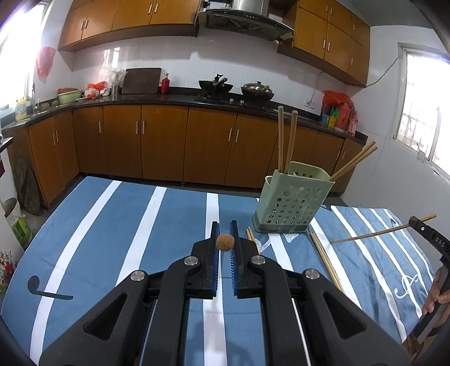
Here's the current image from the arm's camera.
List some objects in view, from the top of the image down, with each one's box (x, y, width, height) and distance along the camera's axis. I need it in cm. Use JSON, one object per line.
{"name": "dark cutting board", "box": [122, 68, 40, 26], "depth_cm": 145.9}
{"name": "red bottle", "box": [161, 73, 9, 21], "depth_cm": 150.1}
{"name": "black wok", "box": [199, 78, 34, 19], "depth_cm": 133.3}
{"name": "red plastic bag", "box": [87, 81, 21, 10], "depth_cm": 136.0}
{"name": "metal lidded pan", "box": [241, 81, 33, 20], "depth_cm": 138.1}
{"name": "red plastic bag", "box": [323, 91, 31, 17], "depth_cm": 161.9}
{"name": "red bottle", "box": [346, 107, 12, 30], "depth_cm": 148.5}

